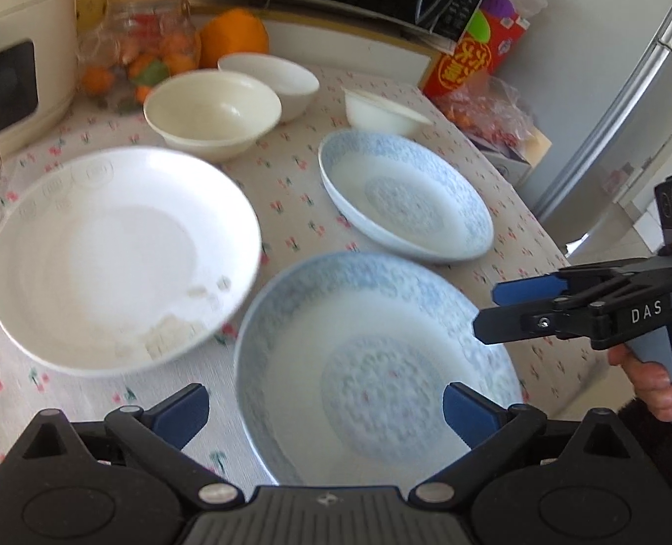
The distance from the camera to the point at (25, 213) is 17.5 cm.
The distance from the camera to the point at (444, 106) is 79.9 cm.
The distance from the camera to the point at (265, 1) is 46.7 cm.
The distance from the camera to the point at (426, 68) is 65.3 cm.
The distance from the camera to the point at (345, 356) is 21.4 cm.
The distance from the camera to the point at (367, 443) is 18.2 cm.
